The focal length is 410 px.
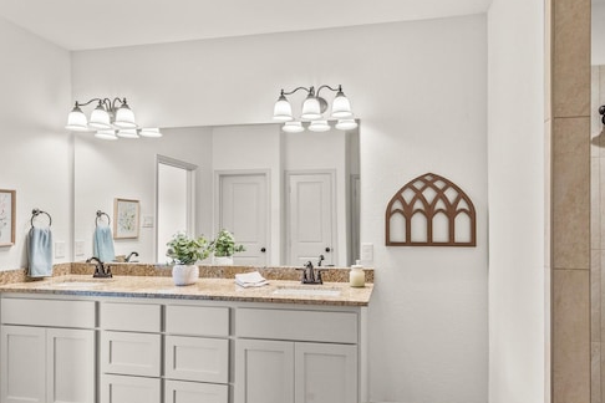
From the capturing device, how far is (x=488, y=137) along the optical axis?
2506 mm

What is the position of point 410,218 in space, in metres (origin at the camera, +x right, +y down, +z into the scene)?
(0.70, 0.11, 2.61)

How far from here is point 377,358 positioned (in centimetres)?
264

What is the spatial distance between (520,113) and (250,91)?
180 centimetres

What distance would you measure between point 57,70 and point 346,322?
282 centimetres

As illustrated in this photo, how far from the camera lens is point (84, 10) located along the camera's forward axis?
270 centimetres

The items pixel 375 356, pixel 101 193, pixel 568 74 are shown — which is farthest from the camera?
pixel 101 193

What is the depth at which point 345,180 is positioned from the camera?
8.95 feet

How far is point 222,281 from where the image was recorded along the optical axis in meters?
2.86

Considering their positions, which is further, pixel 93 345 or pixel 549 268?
pixel 93 345

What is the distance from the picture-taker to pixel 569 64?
4.80 feet

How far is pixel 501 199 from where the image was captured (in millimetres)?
2215

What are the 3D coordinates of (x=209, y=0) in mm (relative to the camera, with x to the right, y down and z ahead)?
(-546, -1199, 2515)

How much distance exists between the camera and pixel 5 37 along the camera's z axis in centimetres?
283

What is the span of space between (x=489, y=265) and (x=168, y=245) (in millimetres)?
2184

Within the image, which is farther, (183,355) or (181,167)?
(181,167)

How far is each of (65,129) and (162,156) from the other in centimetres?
80

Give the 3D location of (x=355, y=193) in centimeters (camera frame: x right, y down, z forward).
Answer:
(36, -5, 271)

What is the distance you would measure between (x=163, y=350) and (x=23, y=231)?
4.44 feet

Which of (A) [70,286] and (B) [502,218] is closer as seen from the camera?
(B) [502,218]

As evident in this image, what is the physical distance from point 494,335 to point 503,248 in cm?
58

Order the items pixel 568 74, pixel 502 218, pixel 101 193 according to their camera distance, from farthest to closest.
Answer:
1. pixel 101 193
2. pixel 502 218
3. pixel 568 74

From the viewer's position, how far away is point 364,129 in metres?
2.72
